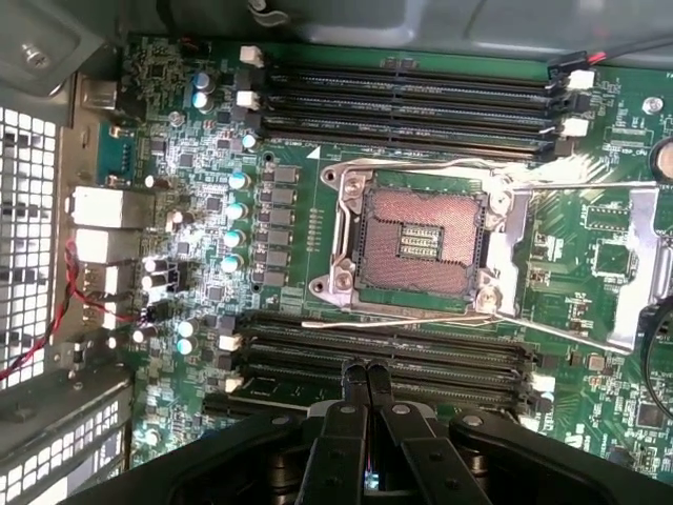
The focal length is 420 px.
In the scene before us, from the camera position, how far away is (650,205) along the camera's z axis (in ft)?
0.461

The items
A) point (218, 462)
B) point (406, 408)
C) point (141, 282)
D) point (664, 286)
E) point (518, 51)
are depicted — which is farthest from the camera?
point (141, 282)

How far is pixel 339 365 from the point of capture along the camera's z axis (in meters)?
0.207

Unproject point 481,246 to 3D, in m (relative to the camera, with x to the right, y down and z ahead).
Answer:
(0.070, -0.005, 0.199)

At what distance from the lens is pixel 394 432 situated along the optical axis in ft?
0.318

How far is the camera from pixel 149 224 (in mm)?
216

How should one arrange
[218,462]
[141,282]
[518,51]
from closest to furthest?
[218,462], [518,51], [141,282]

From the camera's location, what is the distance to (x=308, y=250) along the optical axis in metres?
0.209

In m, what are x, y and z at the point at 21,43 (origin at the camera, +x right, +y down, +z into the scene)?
(-0.105, -0.072, 0.137)

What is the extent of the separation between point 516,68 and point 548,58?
0.54 inches

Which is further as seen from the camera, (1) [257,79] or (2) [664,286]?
(1) [257,79]

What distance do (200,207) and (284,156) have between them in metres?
0.051

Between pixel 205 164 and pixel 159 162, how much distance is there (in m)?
0.025

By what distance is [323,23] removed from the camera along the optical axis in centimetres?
19.1

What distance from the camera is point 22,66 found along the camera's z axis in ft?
0.475

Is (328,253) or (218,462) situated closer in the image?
(218,462)

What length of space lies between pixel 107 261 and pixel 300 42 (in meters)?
0.140

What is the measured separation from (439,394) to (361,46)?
0.574 ft

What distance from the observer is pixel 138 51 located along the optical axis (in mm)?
212

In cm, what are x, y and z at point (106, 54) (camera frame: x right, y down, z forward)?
(-11.3, -10.0, 20.3)

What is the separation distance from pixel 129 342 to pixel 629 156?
26.7 centimetres

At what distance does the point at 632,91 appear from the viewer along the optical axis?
0.190m

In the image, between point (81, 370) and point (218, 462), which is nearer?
point (218, 462)
